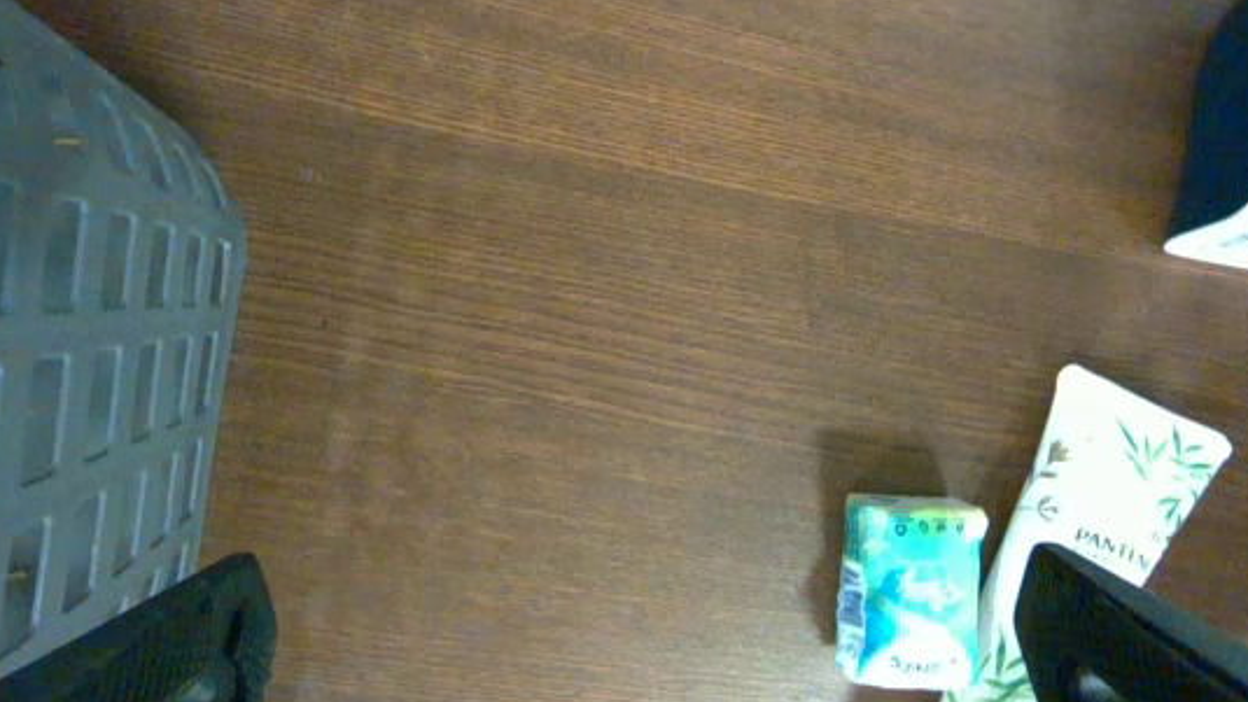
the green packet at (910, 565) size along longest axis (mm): 75
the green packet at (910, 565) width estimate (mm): 53
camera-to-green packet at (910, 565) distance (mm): 298
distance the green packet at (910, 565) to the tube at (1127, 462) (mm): 102
